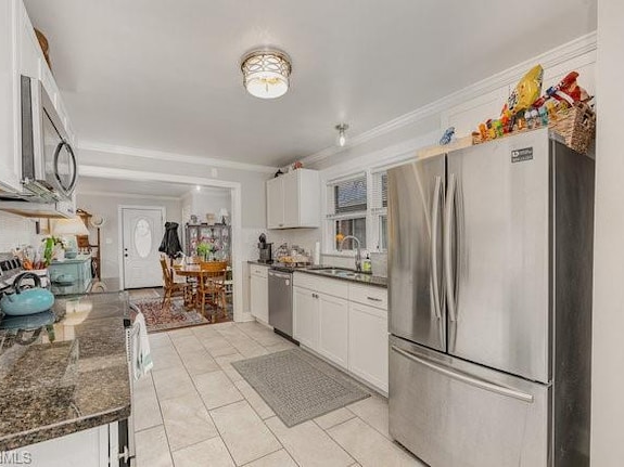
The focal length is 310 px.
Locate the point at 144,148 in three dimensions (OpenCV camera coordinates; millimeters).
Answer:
(-2106, -1062, 3752)

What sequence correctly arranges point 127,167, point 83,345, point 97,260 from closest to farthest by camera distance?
point 83,345 < point 127,167 < point 97,260

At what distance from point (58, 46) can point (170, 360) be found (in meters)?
2.76

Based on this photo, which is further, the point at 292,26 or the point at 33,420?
the point at 292,26

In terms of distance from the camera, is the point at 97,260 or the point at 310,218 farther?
the point at 97,260

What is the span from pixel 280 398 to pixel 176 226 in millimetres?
5049

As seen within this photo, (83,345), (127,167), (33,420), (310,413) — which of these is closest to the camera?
(33,420)

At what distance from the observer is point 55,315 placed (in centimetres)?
141

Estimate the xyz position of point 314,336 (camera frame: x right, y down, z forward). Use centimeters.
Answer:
(2, 108, 318)

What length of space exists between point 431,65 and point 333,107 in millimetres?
893

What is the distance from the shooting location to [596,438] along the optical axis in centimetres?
142

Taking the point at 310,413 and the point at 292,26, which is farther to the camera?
the point at 310,413

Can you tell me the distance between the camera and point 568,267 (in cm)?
140

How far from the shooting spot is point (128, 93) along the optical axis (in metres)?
2.39

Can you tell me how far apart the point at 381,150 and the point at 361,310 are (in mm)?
1719

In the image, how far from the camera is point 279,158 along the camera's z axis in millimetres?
4410

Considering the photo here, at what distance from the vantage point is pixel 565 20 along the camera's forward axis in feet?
5.54

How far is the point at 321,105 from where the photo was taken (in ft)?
8.85

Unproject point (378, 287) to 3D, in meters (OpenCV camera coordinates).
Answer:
(0.51, 0.42, 2.38)

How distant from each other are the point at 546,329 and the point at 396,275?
75 cm

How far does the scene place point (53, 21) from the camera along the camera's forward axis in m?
1.57

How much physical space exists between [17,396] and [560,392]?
1896 millimetres

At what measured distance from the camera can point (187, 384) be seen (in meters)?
2.59
